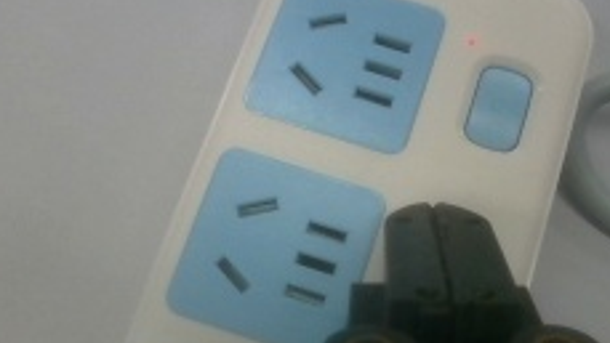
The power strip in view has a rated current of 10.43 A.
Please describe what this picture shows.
A white power strip with blue socket panels and a blue switch lies on a grey surface, with a dark gripper at the lower edge of the view.

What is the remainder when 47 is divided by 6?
The remainder is 5.

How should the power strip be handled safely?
Keep it dry and never insert metal objects into its sockets.

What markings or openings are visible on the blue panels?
Dark, narrow slots

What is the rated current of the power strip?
The rated current of the power strip is 10.43 A.

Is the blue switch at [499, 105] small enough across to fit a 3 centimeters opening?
yes

